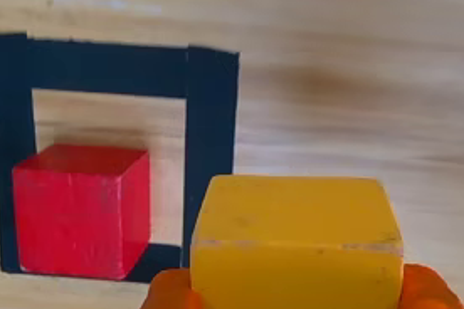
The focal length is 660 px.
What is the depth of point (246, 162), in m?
0.265
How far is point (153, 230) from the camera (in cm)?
28.1
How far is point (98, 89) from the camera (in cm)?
25.9
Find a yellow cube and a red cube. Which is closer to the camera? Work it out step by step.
Yellow cube: pixel (296, 257), depth ~ 12.6 cm
Red cube: pixel (79, 193), depth ~ 23.3 cm
Depths: 12.6 < 23.3
Answer: yellow cube
